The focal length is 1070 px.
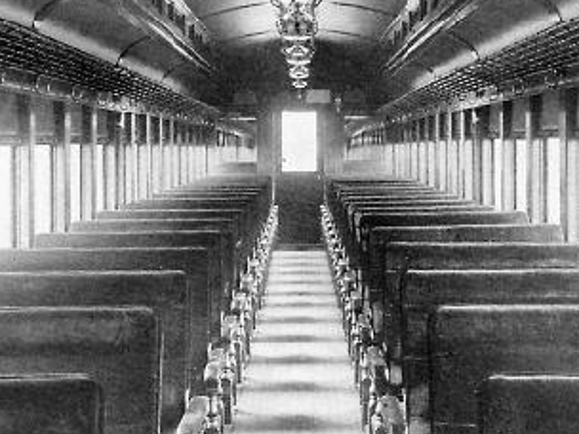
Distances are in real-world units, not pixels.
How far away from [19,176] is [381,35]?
8659 mm

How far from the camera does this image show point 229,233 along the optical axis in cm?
849

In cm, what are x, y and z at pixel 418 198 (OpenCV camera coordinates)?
(145, -20, 1202)

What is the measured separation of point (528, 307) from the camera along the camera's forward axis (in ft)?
12.6

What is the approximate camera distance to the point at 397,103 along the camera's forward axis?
1950cm

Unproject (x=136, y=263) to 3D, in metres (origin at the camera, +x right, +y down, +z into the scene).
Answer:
(-0.92, 0.28, 6.43)

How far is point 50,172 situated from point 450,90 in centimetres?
607

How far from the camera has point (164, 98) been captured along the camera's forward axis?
16097 mm

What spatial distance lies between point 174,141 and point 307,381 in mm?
13232

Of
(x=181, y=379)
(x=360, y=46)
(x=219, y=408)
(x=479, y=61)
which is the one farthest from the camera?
(x=360, y=46)

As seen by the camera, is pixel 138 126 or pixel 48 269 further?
pixel 138 126

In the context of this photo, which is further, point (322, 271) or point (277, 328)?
point (322, 271)

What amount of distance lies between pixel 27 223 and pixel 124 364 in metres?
6.06

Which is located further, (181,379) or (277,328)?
(277,328)

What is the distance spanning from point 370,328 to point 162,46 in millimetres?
7266

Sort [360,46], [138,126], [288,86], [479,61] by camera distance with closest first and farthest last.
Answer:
[479,61], [138,126], [360,46], [288,86]

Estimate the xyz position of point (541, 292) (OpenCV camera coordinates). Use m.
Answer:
(1.21, 0.36, 5.09)

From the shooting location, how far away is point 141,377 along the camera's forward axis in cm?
374

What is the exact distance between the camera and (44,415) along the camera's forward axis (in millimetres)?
2533

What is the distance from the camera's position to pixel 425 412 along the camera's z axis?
4.83 meters

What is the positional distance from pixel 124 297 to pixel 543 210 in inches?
271

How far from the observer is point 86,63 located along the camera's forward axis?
9.51 metres

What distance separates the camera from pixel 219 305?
7038mm
